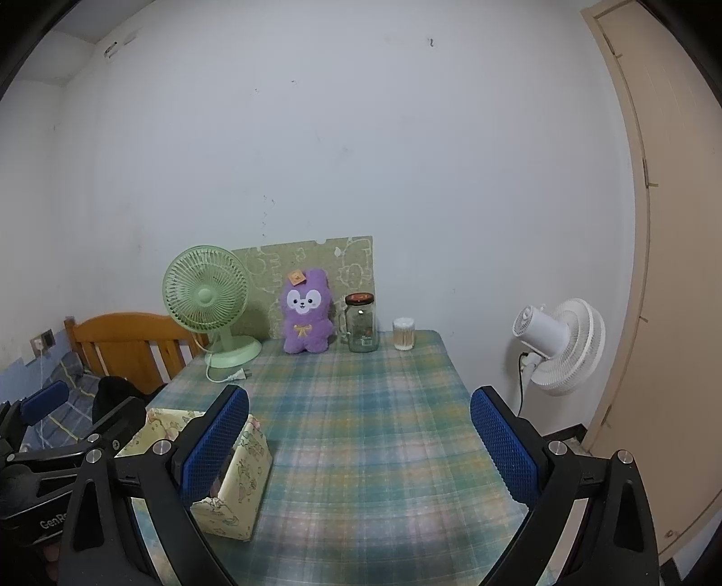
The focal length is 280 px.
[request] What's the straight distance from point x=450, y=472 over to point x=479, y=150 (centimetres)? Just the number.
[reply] 78.3
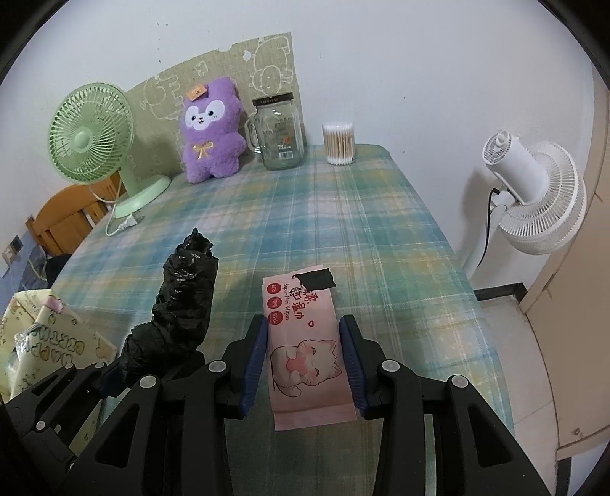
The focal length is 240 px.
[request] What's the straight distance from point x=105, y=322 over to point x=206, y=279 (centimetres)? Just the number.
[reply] 21.5
